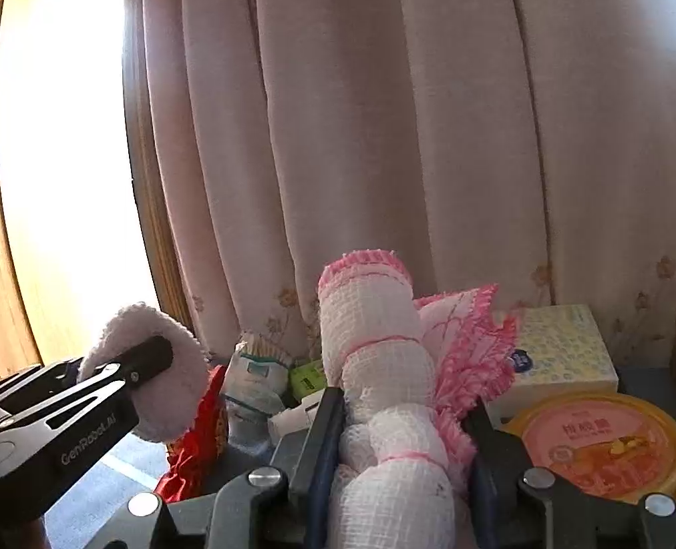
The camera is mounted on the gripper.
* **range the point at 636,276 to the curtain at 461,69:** 221 millimetres
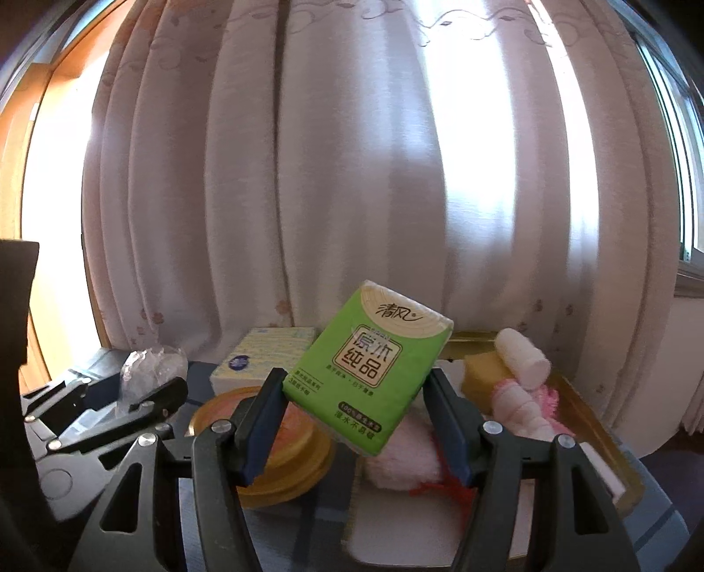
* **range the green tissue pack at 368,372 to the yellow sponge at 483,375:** 194 millimetres
